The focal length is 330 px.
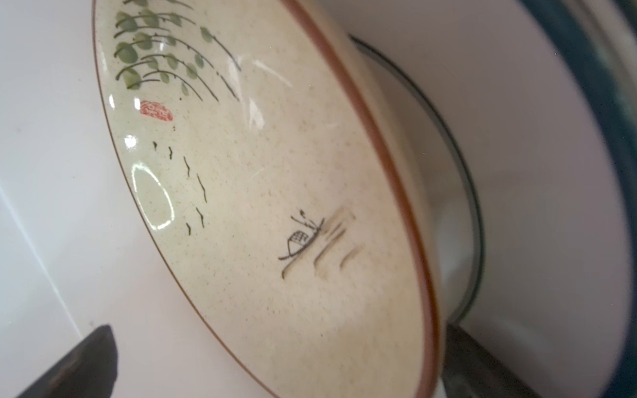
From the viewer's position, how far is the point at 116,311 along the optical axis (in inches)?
7.34

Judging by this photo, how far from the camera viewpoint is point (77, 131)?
0.153 m

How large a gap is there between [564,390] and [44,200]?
213 millimetres

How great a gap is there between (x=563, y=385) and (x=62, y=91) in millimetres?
203

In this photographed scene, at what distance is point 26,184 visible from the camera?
0.148 metres

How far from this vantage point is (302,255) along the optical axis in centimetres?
13.4

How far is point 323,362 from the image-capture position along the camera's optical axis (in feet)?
0.439

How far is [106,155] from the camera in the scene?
169 mm

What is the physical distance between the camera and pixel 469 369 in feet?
0.298

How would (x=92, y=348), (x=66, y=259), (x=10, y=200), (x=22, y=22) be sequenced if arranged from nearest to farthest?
(x=92, y=348) → (x=22, y=22) → (x=10, y=200) → (x=66, y=259)

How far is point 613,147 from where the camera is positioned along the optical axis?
2.16 inches

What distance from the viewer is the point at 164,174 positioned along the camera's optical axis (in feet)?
0.574

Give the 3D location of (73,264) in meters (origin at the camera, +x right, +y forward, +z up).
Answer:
(-0.143, 0.179, -0.036)

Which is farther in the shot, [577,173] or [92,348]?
[92,348]

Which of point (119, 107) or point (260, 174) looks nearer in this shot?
point (260, 174)

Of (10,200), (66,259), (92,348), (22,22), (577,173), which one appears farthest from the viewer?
(66,259)

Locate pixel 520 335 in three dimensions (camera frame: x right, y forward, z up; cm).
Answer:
(4.7, 9.0, -3.0)

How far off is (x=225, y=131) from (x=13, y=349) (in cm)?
16.4

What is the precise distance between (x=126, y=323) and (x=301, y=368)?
0.109 meters

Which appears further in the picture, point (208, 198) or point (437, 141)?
point (208, 198)

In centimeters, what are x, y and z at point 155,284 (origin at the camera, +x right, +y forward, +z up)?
(-10.1, 19.7, -4.9)

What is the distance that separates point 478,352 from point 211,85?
11.7cm

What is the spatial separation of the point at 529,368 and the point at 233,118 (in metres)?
0.113
